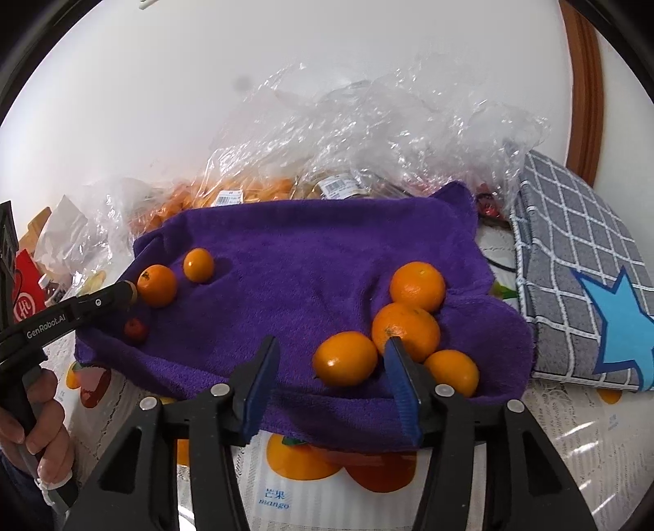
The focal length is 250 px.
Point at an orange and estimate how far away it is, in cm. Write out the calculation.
Location: (344, 358)
Edges: (315, 373), (375, 347)
Apparent span = √((375 - 315)² + (373 - 347)²) = 65 px
True span ≈ 3.6 cm
Depth = focal length × true span / apparent span = 250 × 3.6 / 65 = 13.8 cm
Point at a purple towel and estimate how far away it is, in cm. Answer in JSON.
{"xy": [310, 262], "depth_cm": 23.4}
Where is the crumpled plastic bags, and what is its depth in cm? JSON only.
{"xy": [368, 135], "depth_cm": 28.6}
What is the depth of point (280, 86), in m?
0.221
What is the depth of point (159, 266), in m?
0.198
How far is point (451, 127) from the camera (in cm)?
21.4
